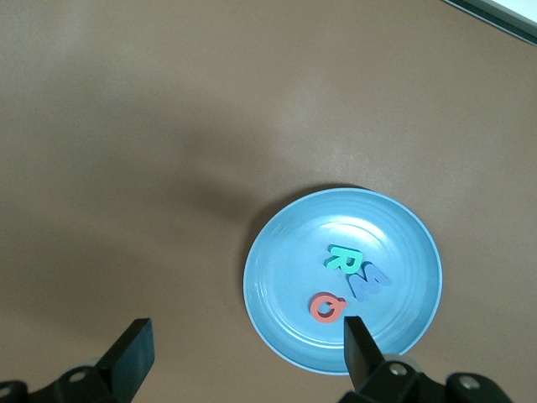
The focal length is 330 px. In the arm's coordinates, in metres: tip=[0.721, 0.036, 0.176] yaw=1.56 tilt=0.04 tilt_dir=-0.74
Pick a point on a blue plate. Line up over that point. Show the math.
Blue plate: pixel (289, 243)
Spot straight below the gripper: (262, 240)
Gap right in the image ≈ 0.027 m
Gap up in the image ≈ -0.008 m
Image right, in the arm's axes = (cos(yaw), sin(yaw)) = (cos(1.56), sin(1.56)) = (0.011, 1.000)
Image up, in the arm's axes = (-sin(yaw), cos(yaw)) = (-1.000, 0.011)
Move = gap right × image right + gap up × image up = 0.027 × (0.011, 1.000) + (-0.008) × (-1.000, 0.011) = (0.008, 0.027) m
Target = tip + move = (0.721, 0.036) + (0.008, 0.027) = (0.729, 0.063) m
Length of the move = √(0.008² + 0.027²) = 0.028 m
Lined up to begin with (within 0.02 m)? 0.028 ≥ 0.02, so no
